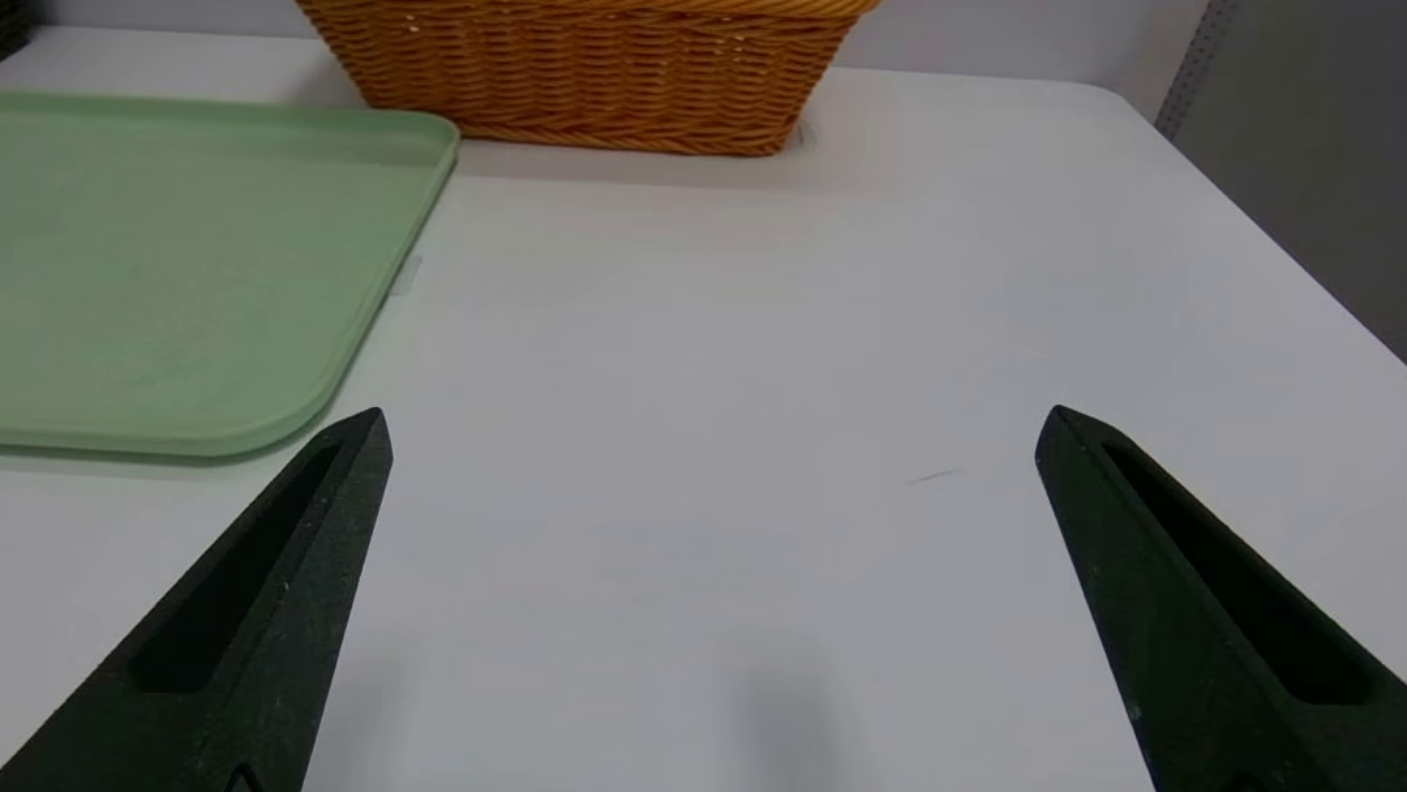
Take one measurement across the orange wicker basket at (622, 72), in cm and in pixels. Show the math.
Actual size: about 23.9 cm
Opposite edges: (351, 75), (820, 75)
Apparent size = 820 - 351 = 469 px
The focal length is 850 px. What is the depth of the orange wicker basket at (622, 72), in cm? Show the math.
Depth = focal length * actual size / apparent size = 850 * 23.9 / 469 = 43.3 cm
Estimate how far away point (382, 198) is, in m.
0.396
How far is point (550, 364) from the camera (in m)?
0.308
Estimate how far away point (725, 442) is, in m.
0.279
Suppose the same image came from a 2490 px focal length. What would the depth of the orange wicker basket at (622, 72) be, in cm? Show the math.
Depth = focal length * actual size / apparent size = 2490 * 23.9 / 469 = 126.9 cm
